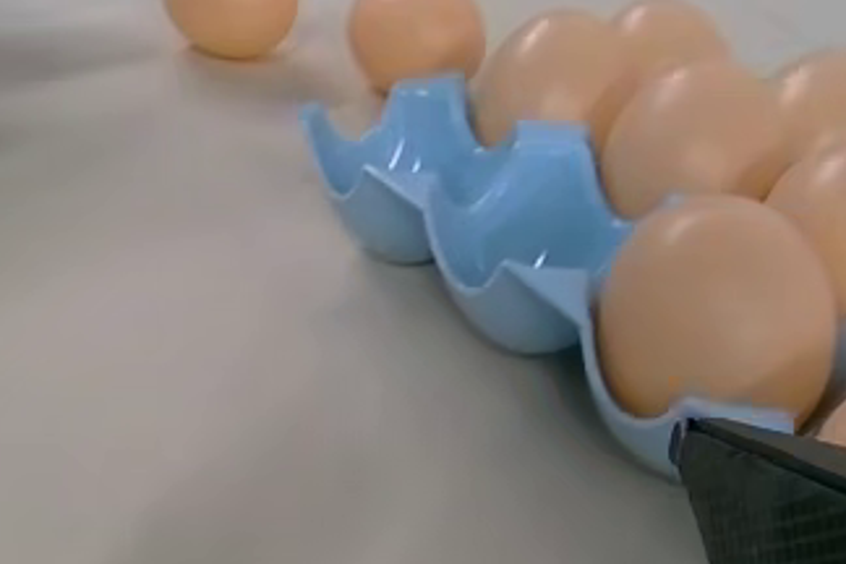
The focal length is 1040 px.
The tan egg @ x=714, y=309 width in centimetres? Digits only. 4.1
